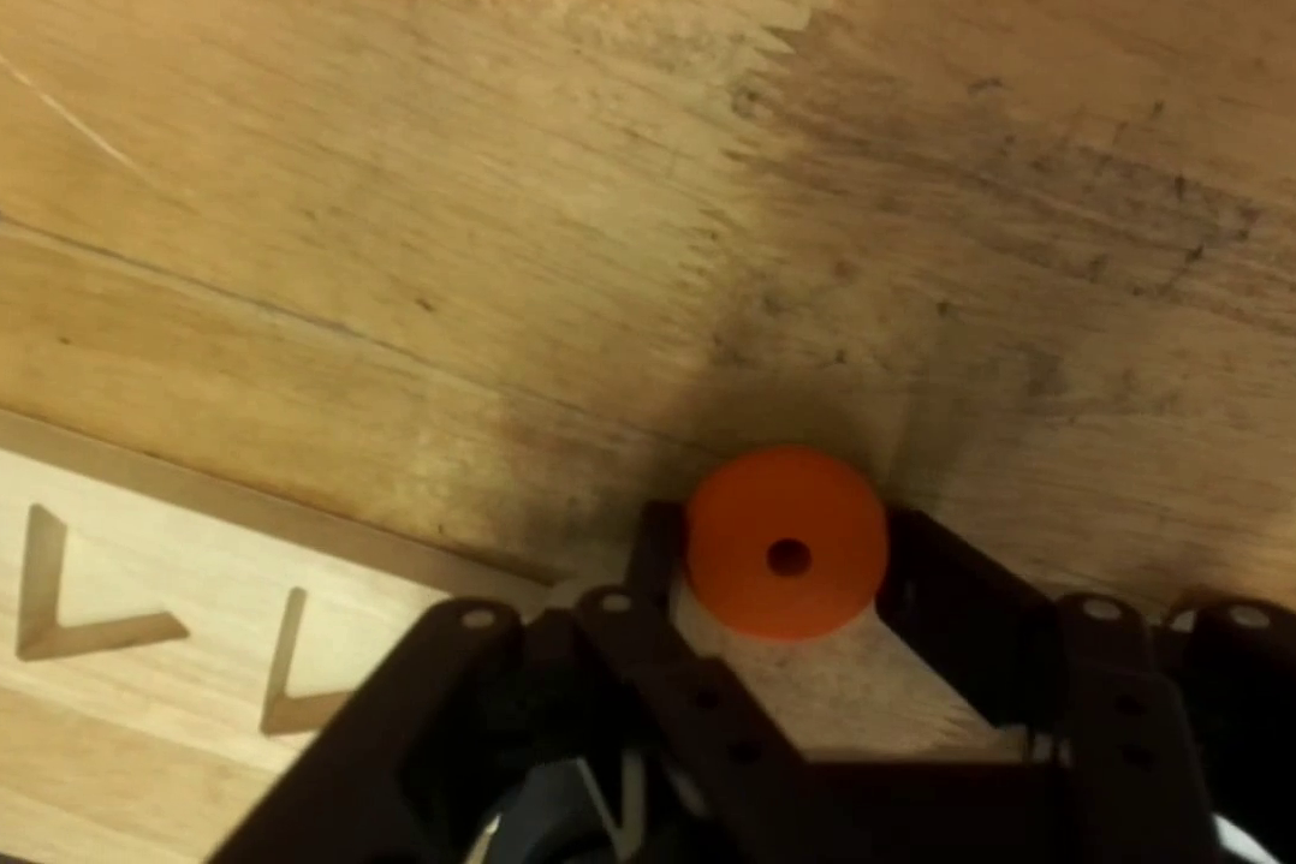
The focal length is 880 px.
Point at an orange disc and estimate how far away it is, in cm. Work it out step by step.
Location: (784, 511)
Opposite edges: (786, 446), (786, 639)
Apparent size = 639 − 446 = 193 px
Real size ≈ 3.5 cm
Distance from the camera = focal length × real size / apparent size = 880 × 3.5 / 193 = 16.0 cm
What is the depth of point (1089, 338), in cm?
14.9
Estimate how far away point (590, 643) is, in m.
0.118
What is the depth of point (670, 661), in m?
0.106
